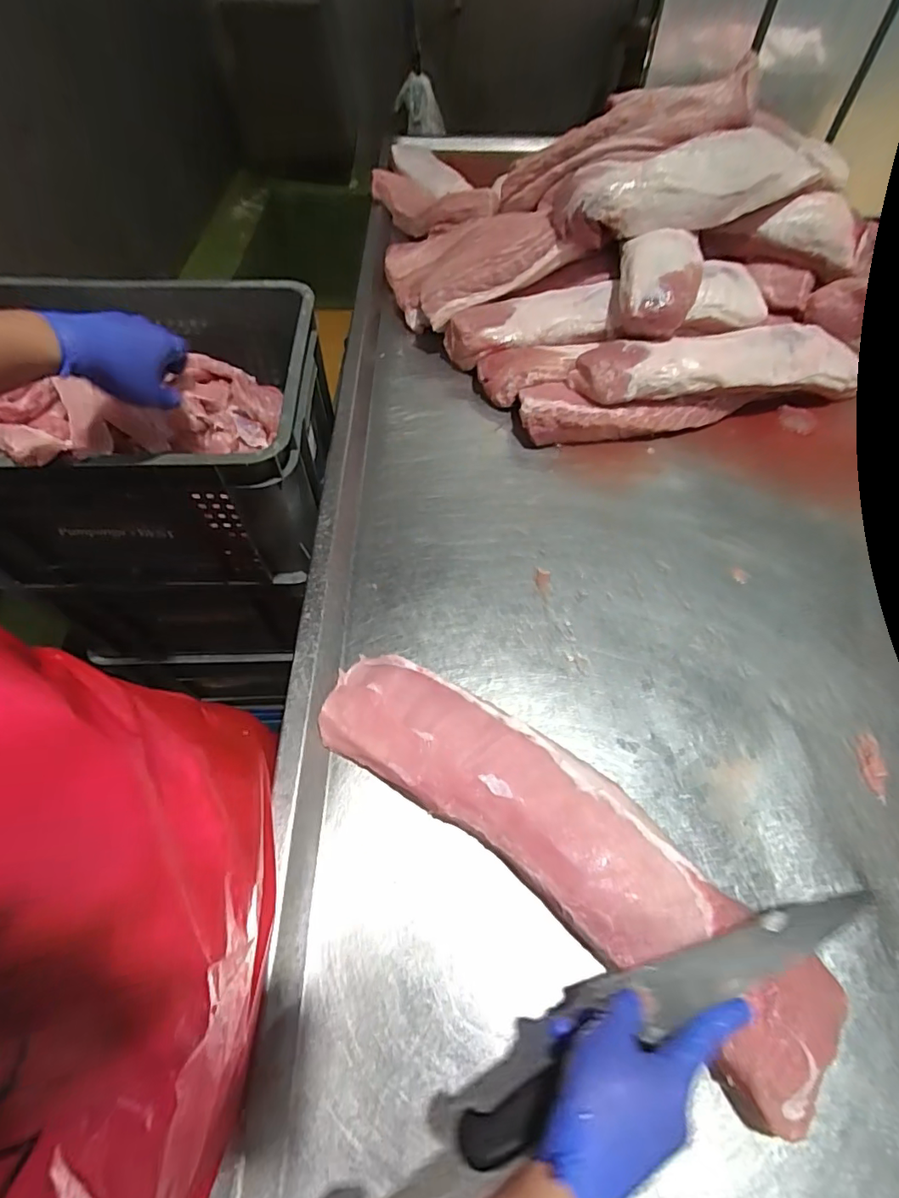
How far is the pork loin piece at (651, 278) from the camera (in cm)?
82.1
